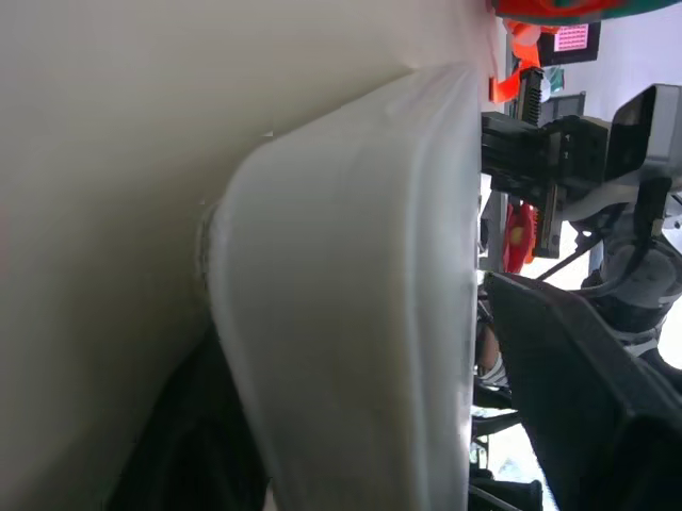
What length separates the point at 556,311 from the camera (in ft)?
0.231

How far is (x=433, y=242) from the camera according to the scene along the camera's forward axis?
0.061 meters

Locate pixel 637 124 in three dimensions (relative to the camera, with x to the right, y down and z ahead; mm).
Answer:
(147, -66, 206)

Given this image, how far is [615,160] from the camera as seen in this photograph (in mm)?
218

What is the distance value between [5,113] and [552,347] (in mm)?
84

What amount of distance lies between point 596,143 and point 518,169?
0.041 meters

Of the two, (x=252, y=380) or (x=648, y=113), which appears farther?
(x=648, y=113)

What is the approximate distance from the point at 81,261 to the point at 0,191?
0.041ft

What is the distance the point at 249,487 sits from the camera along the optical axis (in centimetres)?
6.4

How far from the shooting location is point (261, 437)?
6.3cm

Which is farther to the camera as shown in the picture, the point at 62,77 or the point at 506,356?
the point at 506,356

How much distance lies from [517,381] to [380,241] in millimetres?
43

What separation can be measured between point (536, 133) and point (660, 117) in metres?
0.062

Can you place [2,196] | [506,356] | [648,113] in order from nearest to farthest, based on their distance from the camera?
[2,196]
[506,356]
[648,113]

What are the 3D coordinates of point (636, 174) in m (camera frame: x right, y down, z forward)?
(0.150, -0.042, 0.210)

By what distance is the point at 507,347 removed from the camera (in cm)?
8.3

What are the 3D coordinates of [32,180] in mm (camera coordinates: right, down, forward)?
(-40, -10, 53)

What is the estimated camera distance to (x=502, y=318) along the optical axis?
0.086 metres

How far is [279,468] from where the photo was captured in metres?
0.063

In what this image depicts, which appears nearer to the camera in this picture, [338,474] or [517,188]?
[338,474]

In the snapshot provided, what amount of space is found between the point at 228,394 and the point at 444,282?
1.39 inches

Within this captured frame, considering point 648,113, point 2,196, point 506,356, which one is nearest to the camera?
point 2,196

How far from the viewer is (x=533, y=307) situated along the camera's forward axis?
2.98 inches
